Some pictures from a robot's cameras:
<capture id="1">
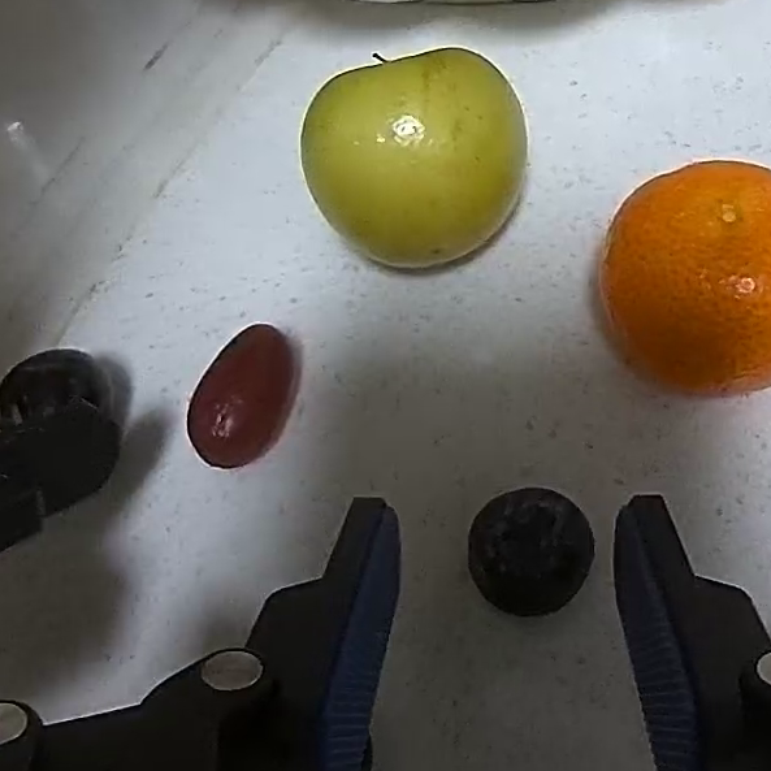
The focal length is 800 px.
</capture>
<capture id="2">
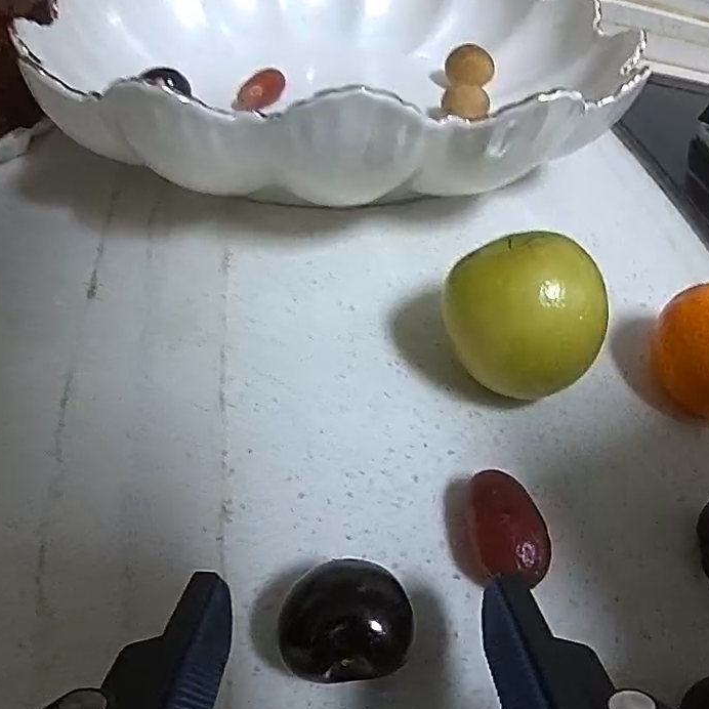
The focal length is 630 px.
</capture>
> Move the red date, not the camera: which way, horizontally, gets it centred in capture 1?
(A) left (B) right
(B) right
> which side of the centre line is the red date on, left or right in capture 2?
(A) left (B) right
(B) right
